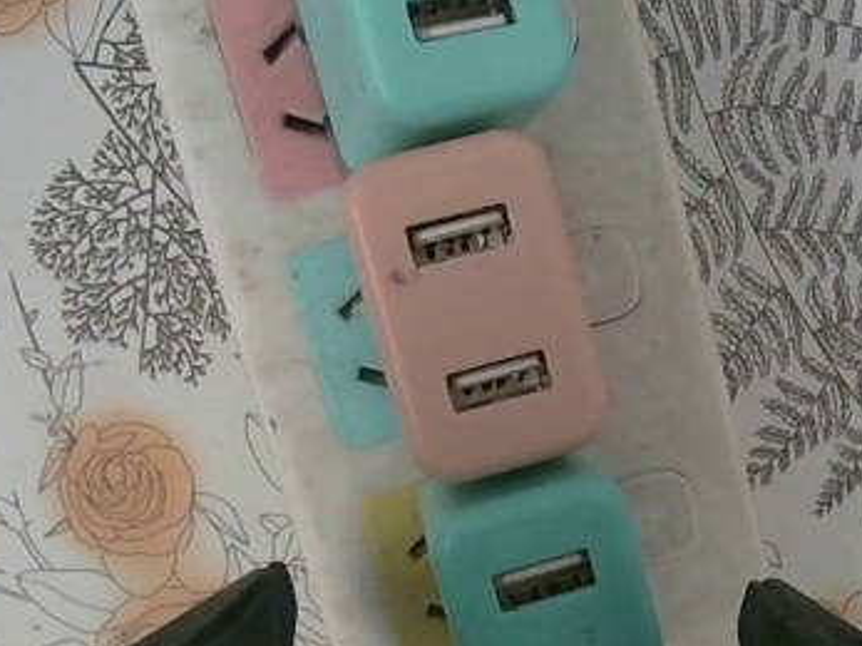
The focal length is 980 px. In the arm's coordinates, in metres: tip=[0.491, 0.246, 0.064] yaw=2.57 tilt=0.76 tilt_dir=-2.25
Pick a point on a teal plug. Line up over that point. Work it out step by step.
Teal plug: at (535, 550)
Going straight down, the gripper lands at: (515, 596)
Error right in the image ≈ 0.000 m
Error up in the image ≈ 0.013 m
Image right, in the arm's axes = (cos(yaw), sin(yaw)) = (cos(2.57), sin(2.57)) = (-0.841, 0.541)
Image up, in the arm's axes = (-sin(yaw), cos(yaw)) = (-0.541, -0.841)
Move = error right × image right + error up × image up = 0.000 × (-0.841, 0.541) + 0.013 × (-0.541, -0.841) = (-0.007, -0.011) m
Goal = tip + move = (0.491, 0.246) + (-0.007, -0.011) = (0.484, 0.235) m
Distance to move = √((-0.007)² + (-0.011)²) = 0.013 m
Lined up before the move (within 0.02 m)? 0.013 < 0.02, so yes
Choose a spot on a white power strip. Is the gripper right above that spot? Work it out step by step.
White power strip: at (666, 448)
Going straight down, the gripper lands at: (515, 596)
Error right in the image ≈ 0.027 m
Error up in the image ≈ 0.021 m
Image right, in the arm's axes = (cos(yaw), sin(yaw)) = (cos(2.57), sin(2.57)) = (-0.841, 0.541)
Image up, in the arm's axes = (-sin(yaw), cos(yaw)) = (-0.541, -0.841)
Move = error right × image right + error up × image up = 0.027 × (-0.841, 0.541) + 0.021 × (-0.541, -0.841) = (-0.034, -0.003) m
Goal = tip + move = (0.491, 0.246) + (-0.034, -0.003) = (0.457, 0.243) m
Distance to move = √((-0.034)² + (-0.003)²) = 0.034 m
Lined up (within 0.02 m)? 0.034 ≥ 0.02, so no
